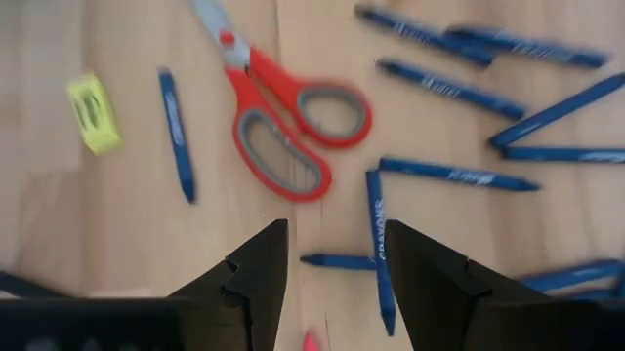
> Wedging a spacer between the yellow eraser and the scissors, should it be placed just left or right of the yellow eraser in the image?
Right
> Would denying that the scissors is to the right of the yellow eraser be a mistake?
Yes
